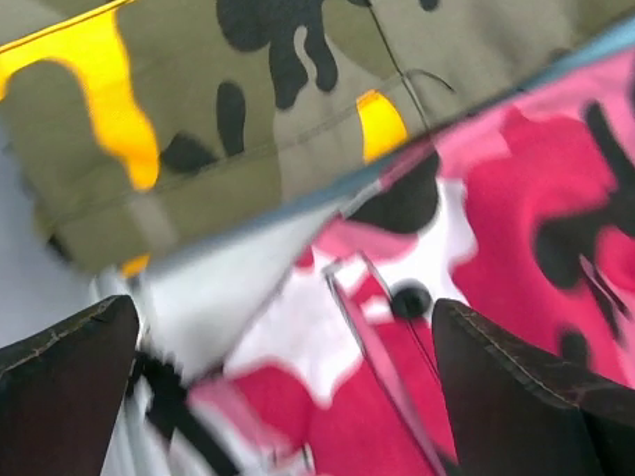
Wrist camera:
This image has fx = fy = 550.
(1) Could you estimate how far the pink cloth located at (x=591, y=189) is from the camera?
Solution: 23.0 cm
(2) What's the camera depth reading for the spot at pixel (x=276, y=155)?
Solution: 21.5 cm
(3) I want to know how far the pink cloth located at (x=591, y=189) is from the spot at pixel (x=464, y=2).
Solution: 9.3 cm
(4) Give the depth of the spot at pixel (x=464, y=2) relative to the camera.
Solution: 21.9 cm
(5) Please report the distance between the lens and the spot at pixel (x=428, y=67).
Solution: 21.9 cm
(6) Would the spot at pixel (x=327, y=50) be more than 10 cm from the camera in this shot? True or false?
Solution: true
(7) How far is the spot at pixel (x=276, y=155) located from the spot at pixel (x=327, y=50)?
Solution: 4.6 cm
